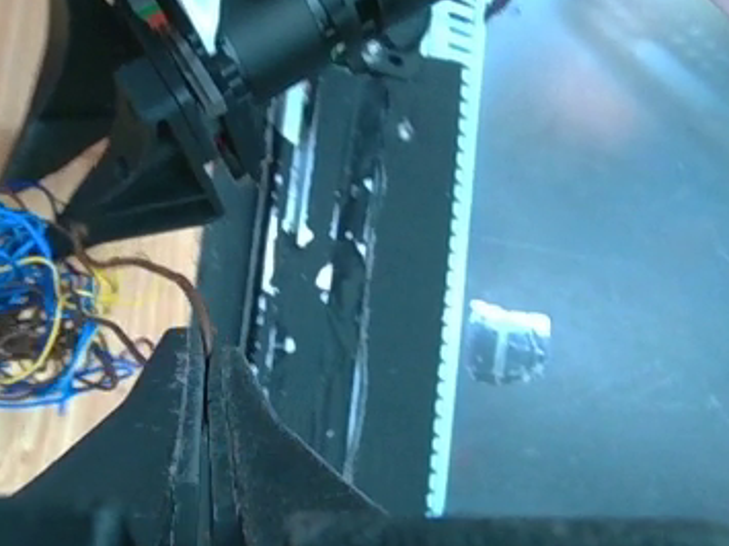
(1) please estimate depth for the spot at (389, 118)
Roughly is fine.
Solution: about 539 mm
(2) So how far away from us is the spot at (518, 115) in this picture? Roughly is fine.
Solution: about 591 mm
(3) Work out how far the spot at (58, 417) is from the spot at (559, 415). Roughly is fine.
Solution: about 309 mm
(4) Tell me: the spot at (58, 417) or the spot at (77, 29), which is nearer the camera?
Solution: the spot at (77, 29)
